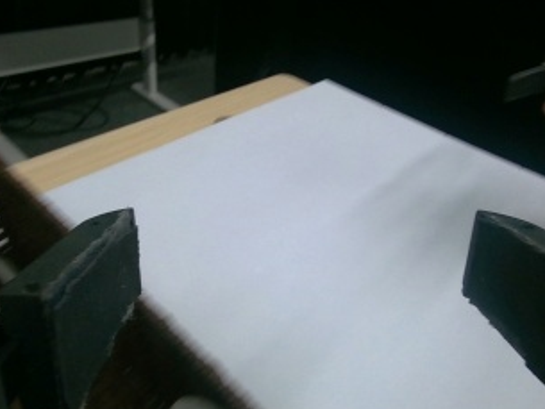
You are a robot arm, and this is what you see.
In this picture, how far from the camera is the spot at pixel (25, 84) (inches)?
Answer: around 77.8 in
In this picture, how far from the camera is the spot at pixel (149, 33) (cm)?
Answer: around 178.1 cm
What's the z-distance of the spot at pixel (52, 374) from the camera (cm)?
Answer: around 6.0 cm
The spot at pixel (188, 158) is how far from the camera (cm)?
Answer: around 49.9 cm
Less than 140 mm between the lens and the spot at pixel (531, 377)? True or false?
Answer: false
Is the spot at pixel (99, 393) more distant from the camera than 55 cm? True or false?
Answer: false
